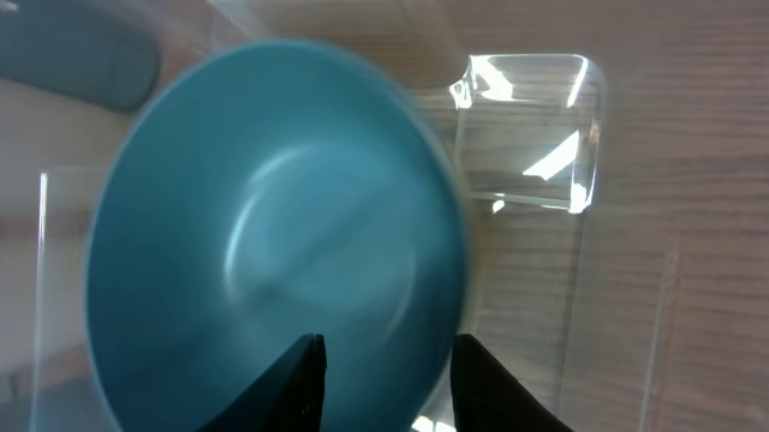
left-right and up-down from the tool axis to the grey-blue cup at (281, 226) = Left by 57mm, down by 26mm.
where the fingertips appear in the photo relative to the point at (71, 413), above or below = Above.
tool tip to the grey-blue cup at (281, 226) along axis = 125mm.
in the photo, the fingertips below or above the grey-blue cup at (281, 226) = Below.
